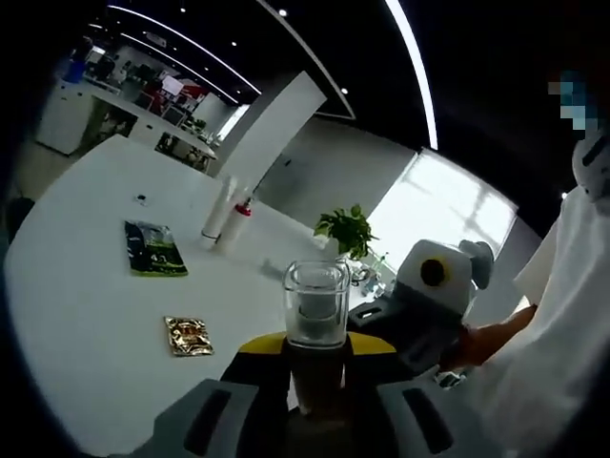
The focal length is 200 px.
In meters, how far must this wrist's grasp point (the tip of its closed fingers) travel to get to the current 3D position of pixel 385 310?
0.08

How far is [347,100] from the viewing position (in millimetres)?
2696

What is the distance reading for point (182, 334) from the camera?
20.8 cm

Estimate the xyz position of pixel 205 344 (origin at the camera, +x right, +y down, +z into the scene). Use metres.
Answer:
(-0.152, 0.143, 0.223)

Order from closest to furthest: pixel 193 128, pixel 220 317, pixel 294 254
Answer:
pixel 220 317
pixel 294 254
pixel 193 128

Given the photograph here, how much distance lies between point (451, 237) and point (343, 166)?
1946mm

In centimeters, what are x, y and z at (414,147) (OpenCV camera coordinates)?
(152.4, -144.6, 258.5)

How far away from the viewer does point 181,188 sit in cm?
60.2

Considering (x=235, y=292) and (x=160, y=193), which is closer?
(x=235, y=292)

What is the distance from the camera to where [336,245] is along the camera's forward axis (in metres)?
1.23

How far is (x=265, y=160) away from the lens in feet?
9.28

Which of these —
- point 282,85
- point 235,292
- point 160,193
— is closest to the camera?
point 235,292

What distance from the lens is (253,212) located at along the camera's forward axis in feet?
3.24

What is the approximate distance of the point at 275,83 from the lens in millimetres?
2388

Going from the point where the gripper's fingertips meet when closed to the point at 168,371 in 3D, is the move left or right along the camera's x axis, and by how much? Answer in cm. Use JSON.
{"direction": "left", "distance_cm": 16.6}

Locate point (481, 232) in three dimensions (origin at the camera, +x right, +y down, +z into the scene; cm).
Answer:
(213.2, -11.8, 192.0)

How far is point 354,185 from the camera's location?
9.559 feet

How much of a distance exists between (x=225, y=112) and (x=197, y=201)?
6.05 metres

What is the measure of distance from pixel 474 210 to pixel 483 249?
2.75 metres

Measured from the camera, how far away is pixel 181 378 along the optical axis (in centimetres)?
15.4

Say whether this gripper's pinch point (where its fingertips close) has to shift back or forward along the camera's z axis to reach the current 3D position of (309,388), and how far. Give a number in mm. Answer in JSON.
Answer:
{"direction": "back", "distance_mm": 22}

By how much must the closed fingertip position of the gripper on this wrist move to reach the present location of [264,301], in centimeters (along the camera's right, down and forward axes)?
(-11.0, 8.2, 30.4)

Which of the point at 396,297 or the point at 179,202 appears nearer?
the point at 396,297

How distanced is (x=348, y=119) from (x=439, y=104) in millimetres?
1891

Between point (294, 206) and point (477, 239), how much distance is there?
2833mm

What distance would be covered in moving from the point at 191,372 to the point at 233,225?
13.17 inches

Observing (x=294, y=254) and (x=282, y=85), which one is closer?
(x=294, y=254)
